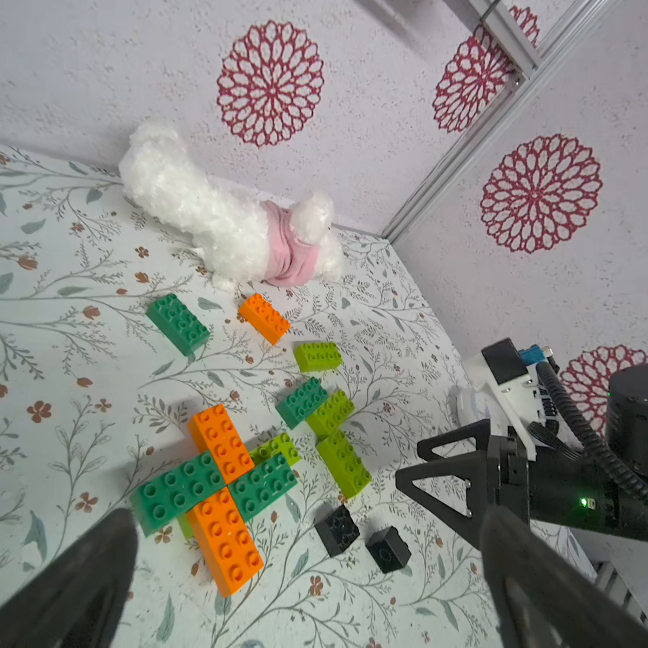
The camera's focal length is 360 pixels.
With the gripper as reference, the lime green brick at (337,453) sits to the right.
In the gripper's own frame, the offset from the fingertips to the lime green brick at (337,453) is 2.6 cm right, 22.4 cm down and 24.1 cm forward.
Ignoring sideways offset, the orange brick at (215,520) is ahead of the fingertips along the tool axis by 13.0 cm.
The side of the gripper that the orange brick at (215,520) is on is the left.
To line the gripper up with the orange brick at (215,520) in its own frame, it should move 7.9 cm left and 17.8 cm down.
